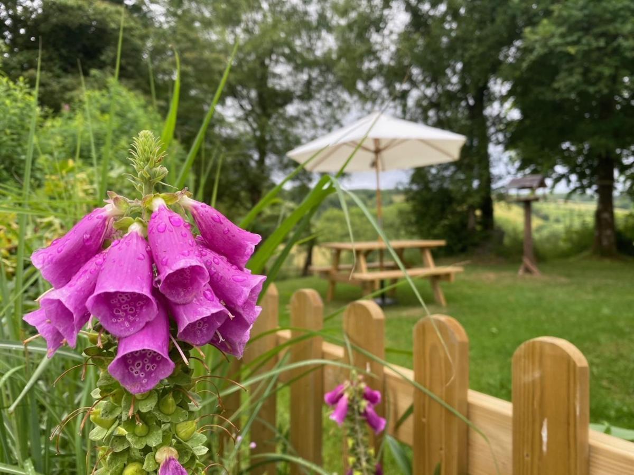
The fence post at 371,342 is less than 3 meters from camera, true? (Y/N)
Y
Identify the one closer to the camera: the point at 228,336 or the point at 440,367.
Closer: the point at 228,336
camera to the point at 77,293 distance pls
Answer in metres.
0.713 meters, roughly.
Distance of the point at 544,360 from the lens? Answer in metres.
Roughly 1.079 meters from the viewpoint.
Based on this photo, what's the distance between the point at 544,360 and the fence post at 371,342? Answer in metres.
They're about 0.383 meters apart.
